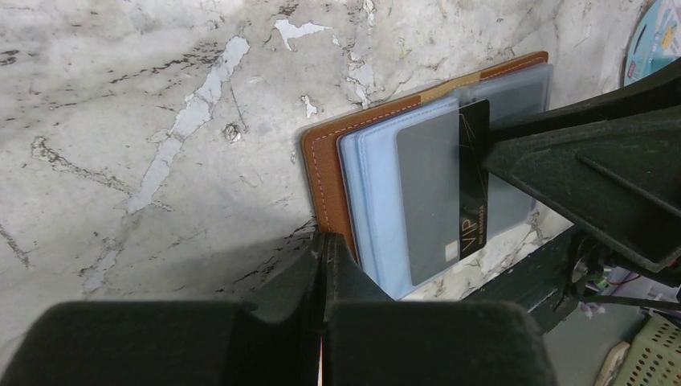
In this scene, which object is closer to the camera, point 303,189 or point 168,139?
point 168,139

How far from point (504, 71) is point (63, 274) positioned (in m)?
0.20

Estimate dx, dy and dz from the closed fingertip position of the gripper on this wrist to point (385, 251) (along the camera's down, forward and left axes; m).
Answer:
(0.006, 0.010, -0.026)

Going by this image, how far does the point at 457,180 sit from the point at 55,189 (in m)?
0.15

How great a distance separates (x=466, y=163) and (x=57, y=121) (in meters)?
0.16

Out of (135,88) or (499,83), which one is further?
(499,83)

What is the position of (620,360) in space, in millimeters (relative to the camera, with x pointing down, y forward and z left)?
(289, 612, -491)

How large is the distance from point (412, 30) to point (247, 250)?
11.1 centimetres

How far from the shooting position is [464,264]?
0.23 m

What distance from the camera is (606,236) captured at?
145 millimetres

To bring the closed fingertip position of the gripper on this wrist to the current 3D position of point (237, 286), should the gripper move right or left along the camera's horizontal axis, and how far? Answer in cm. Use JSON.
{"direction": "left", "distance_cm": 3.4}

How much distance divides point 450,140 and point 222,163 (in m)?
0.10

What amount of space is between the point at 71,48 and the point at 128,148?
0.090 ft

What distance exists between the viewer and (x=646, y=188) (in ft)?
0.45

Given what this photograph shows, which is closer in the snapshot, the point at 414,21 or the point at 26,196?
the point at 26,196

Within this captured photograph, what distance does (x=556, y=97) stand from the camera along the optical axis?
0.23m

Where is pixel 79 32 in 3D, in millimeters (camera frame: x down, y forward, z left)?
(-41, 86, 66)

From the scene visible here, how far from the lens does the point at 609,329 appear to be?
1.745ft

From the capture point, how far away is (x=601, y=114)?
0.16 m

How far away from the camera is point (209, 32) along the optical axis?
102 mm

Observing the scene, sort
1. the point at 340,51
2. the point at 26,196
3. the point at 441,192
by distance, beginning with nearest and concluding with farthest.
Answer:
the point at 26,196, the point at 340,51, the point at 441,192

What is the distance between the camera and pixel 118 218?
104 mm

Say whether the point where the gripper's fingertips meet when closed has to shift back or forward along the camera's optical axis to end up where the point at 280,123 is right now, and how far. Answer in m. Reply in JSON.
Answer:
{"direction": "back", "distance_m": 0.026}

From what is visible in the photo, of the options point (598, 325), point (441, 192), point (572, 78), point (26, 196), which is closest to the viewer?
point (26, 196)

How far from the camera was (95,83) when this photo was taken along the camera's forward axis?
90 mm

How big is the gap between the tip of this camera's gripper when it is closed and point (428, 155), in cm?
5.8

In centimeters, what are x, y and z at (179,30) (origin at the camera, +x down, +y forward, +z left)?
(-4.7, 9.7, 4.6)
